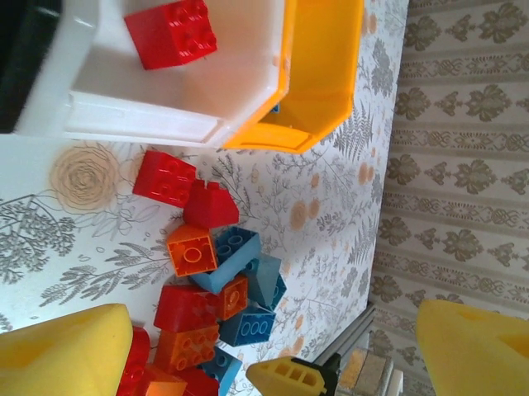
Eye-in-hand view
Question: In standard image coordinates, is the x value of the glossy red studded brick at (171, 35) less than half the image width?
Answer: yes

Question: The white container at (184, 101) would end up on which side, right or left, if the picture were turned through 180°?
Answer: right

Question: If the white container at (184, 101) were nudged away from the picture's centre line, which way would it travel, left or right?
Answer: left

